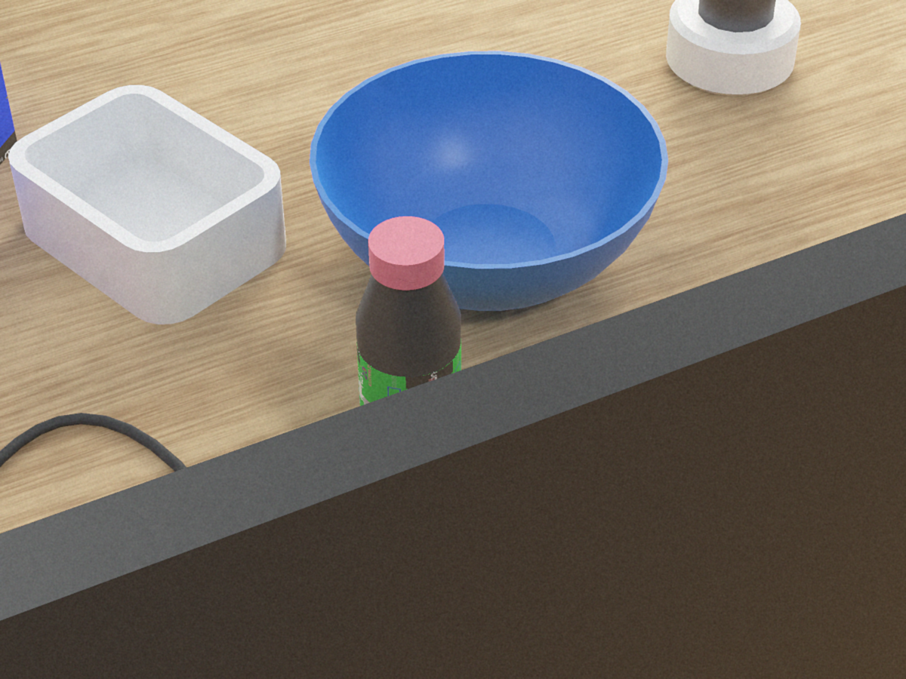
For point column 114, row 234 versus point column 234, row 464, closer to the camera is point column 234, row 464.
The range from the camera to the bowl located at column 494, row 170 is 92.9 centimeters.
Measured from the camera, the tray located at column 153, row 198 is 92.6 centimeters away.
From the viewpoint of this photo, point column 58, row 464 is 79.2 centimeters away.
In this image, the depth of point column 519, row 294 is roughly 81.2 centimeters.
